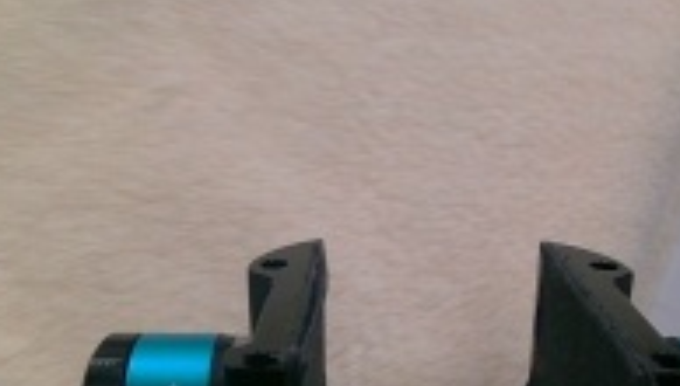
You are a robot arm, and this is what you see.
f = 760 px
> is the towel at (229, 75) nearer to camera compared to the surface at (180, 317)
No
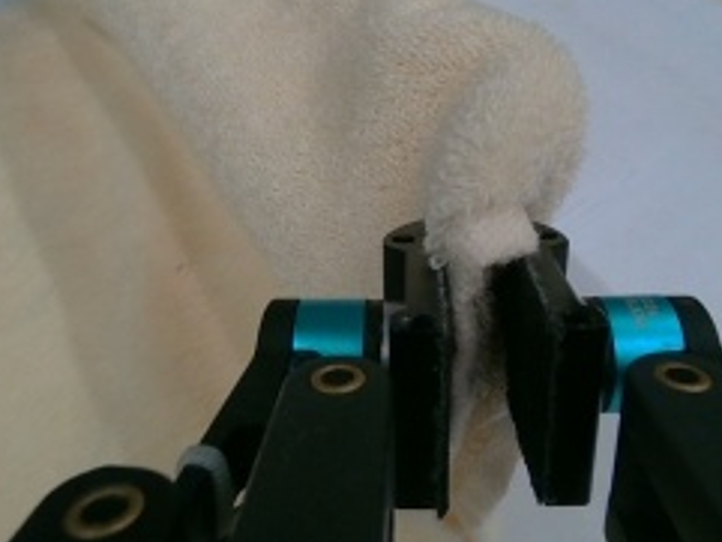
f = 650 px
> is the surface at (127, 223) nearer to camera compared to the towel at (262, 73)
No
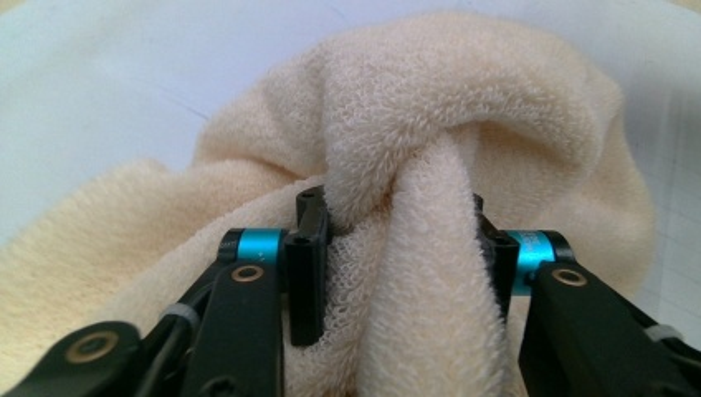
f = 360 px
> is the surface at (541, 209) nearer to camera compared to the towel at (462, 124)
No
